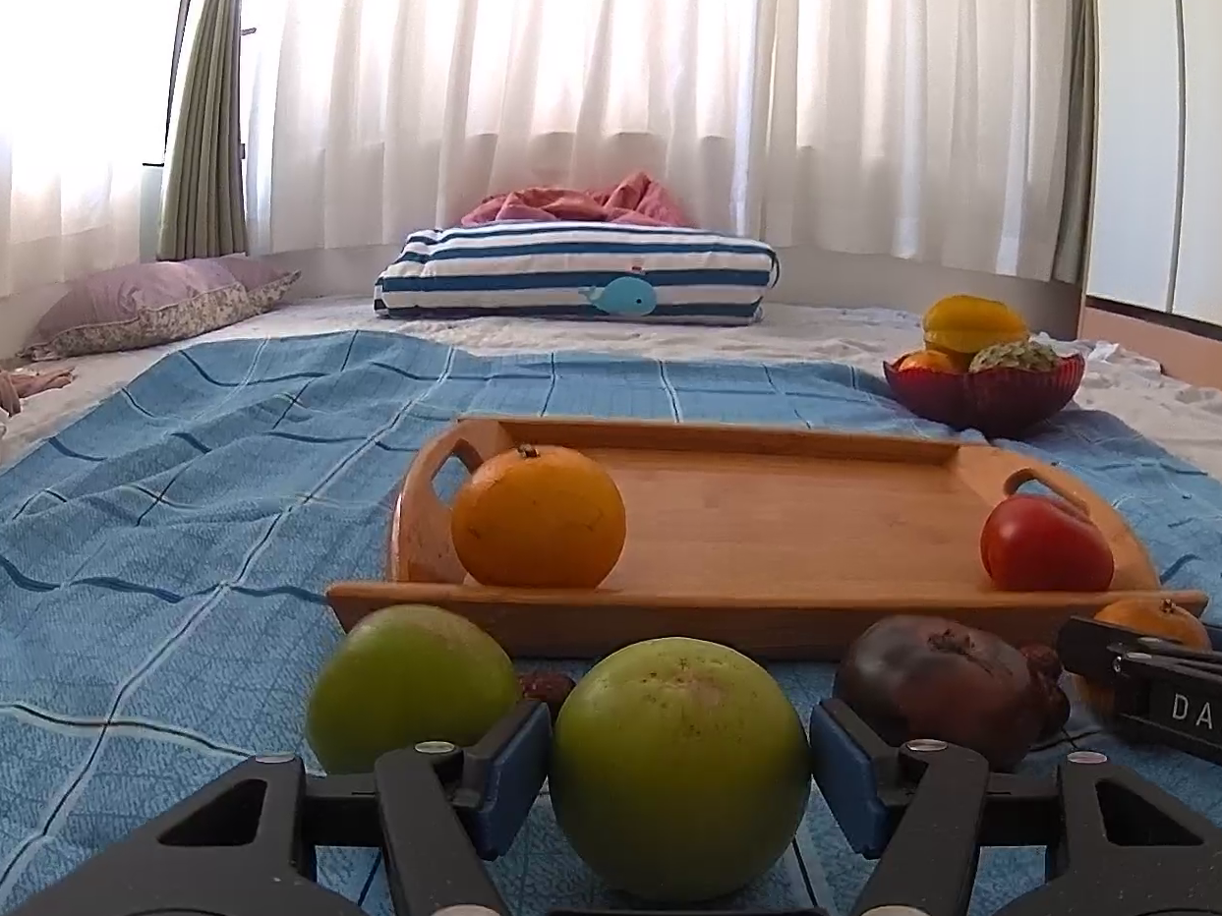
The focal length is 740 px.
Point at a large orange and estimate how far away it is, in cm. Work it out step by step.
Position in the image: (539, 517)
Edge pixels: (449, 515), (626, 517)
Size in the image = √((626 − 449)² + (517 − 515)²) = 177 px
Real size ≈ 6.5 cm
Distance from the camera = focal length × real size / size in the image = 740 × 6.5 / 177 = 27.2 cm
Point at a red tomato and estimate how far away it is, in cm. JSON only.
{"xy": [1044, 543], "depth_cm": 29.0}
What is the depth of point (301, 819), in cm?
7.9
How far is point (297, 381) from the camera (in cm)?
60.2
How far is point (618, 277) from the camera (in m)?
1.181
